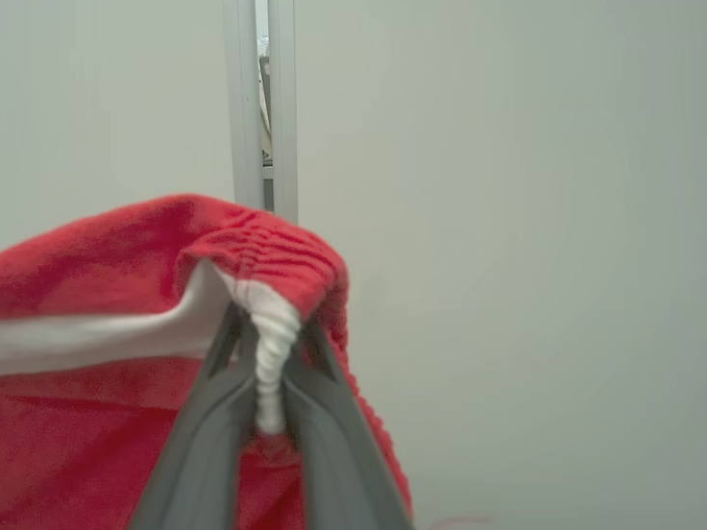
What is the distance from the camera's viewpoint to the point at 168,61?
0.388 metres

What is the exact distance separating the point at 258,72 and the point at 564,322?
13.20 inches

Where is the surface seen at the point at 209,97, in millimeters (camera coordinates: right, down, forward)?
(-123, -146, 399)

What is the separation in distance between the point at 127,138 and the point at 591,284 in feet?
1.376

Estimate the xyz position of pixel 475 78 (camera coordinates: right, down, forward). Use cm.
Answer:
(9.2, -14.6, 39.9)

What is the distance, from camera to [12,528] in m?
0.141

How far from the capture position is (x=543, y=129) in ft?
1.398

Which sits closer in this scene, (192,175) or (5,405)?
(5,405)

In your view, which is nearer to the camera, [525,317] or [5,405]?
[5,405]

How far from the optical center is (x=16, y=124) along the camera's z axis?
40.7cm

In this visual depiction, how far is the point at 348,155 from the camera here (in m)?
0.407

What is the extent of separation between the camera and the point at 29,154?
0.411 meters

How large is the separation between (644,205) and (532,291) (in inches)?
4.31

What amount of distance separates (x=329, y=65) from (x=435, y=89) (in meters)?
0.086

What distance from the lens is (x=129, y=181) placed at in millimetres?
411

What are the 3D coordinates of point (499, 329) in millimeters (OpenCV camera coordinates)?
(123, 56, 447)

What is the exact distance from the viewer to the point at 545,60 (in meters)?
0.422

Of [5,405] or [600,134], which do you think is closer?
[5,405]

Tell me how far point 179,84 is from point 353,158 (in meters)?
0.165

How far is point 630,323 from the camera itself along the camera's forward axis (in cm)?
45.1

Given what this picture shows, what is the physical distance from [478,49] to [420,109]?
64mm
